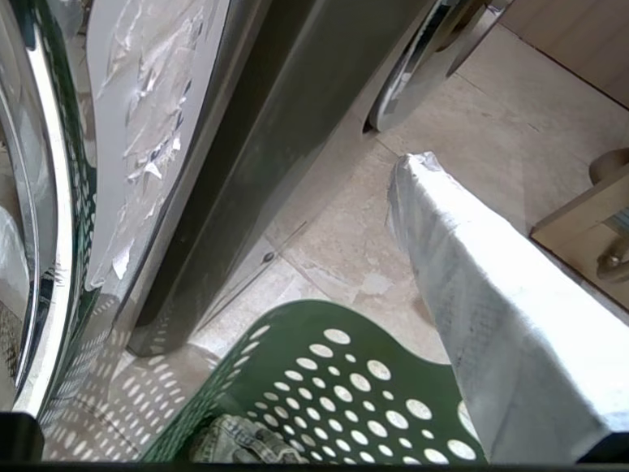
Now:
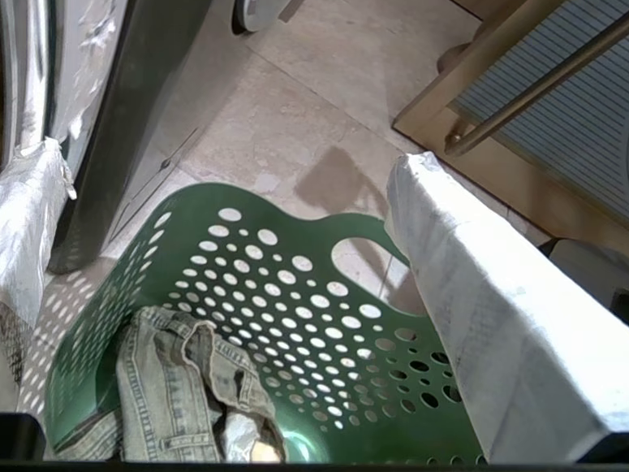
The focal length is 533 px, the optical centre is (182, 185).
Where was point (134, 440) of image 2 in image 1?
out of view
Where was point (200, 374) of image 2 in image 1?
out of view
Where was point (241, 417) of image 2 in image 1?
out of view
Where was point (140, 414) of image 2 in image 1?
out of view
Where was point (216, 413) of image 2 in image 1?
out of view
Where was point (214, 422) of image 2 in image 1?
out of view
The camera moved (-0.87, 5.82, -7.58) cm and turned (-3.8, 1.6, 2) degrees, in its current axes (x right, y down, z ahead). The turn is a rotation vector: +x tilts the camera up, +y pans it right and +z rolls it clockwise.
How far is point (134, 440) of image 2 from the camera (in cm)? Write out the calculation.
In image 1: out of view, so can't triangulate
Depth by eye ≈ 57.2 cm
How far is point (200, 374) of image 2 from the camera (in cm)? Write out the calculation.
In image 1: out of view, so can't triangulate
Depth by eye ≈ 58.8 cm
